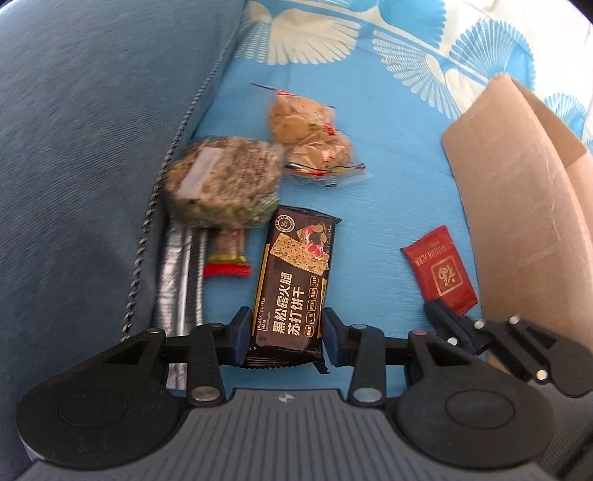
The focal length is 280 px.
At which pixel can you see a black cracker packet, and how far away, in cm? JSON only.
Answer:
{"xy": [295, 285], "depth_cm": 15.5}

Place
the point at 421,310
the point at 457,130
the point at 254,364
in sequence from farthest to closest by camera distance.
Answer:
the point at 457,130
the point at 421,310
the point at 254,364

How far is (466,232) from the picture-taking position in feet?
0.797

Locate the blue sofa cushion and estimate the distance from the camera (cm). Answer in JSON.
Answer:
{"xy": [82, 148], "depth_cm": 7.4}

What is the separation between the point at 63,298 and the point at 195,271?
104mm

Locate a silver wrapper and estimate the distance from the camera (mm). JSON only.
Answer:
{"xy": [182, 274], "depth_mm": 172}

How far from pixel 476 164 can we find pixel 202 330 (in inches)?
11.36

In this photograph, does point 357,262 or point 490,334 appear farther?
point 357,262

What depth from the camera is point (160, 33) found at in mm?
104

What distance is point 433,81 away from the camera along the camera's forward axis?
344mm

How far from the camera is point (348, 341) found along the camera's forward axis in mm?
98

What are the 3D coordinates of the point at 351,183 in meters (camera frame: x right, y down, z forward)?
(0.056, -0.056, 0.233)

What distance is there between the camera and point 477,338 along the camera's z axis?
147 millimetres

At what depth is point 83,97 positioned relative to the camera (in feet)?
0.227

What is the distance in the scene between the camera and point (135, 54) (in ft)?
0.299

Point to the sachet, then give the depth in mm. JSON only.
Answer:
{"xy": [441, 270], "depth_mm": 204}

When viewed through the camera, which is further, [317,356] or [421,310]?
[421,310]

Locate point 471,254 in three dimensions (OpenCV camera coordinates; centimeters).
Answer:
(18.4, 0.7, 23.4)

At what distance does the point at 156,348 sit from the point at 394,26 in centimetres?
50.0

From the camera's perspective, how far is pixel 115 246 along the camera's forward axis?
0.107 m

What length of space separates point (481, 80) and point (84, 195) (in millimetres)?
608

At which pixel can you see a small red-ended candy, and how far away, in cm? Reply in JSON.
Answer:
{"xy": [230, 255], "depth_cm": 17.8}

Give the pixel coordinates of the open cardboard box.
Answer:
(526, 207)
